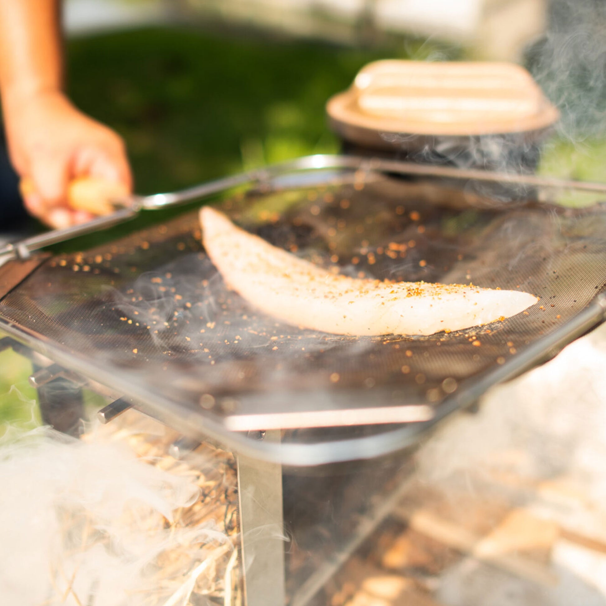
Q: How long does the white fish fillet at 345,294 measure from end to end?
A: 15.9 cm
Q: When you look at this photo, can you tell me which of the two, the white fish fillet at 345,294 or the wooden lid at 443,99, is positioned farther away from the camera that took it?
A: The wooden lid
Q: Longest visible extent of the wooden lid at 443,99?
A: 15.0 cm
